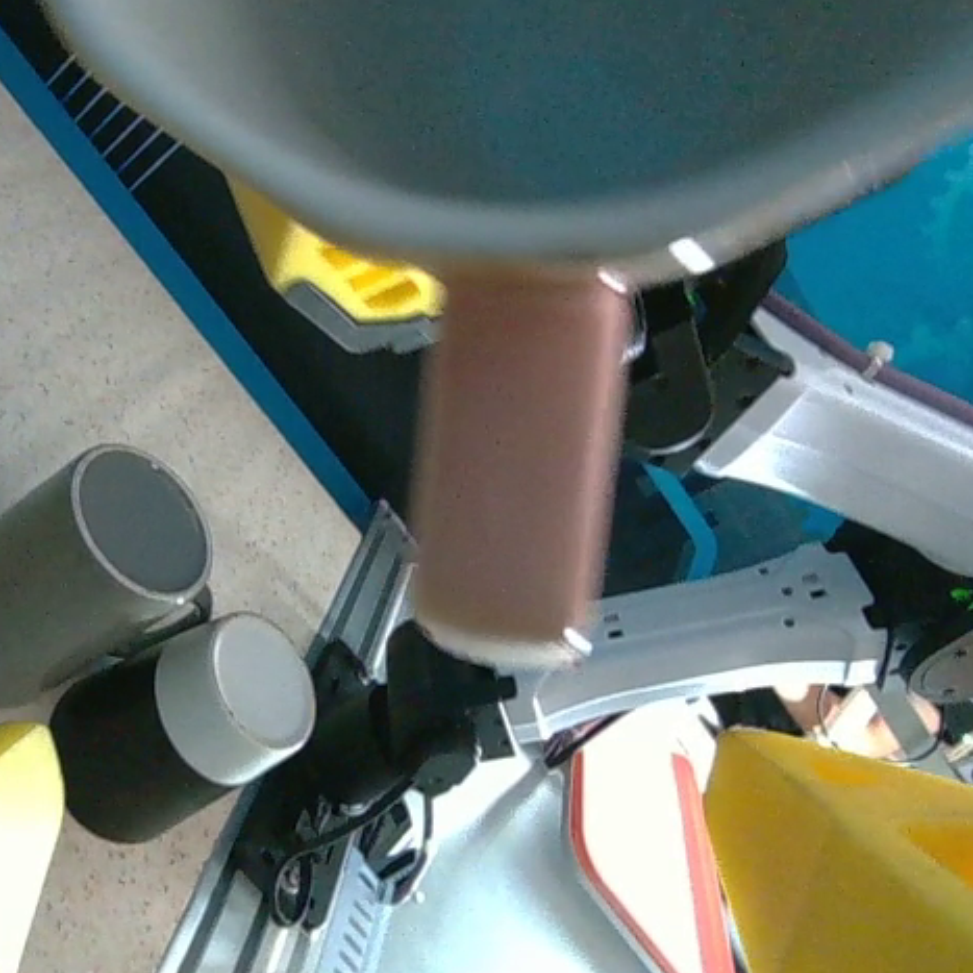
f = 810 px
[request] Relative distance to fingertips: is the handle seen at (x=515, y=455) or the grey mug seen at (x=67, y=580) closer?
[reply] handle
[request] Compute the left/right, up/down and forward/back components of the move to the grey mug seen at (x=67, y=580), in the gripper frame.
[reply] 4.8 inches left, 4.2 inches down and 7.6 inches forward
